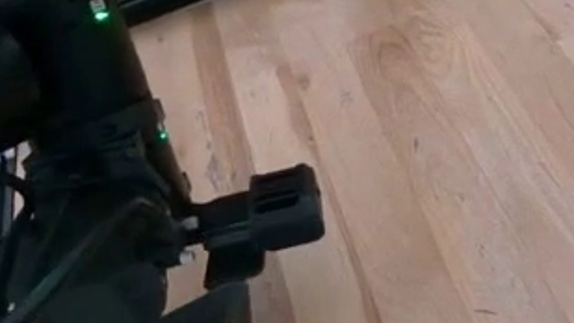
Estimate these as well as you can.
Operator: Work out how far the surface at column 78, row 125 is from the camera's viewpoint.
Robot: 26 cm
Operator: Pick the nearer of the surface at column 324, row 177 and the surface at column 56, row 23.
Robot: the surface at column 56, row 23
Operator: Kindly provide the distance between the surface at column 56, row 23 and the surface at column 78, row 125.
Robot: 4 cm
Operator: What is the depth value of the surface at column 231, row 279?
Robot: 30 cm
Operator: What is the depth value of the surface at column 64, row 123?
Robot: 26 cm
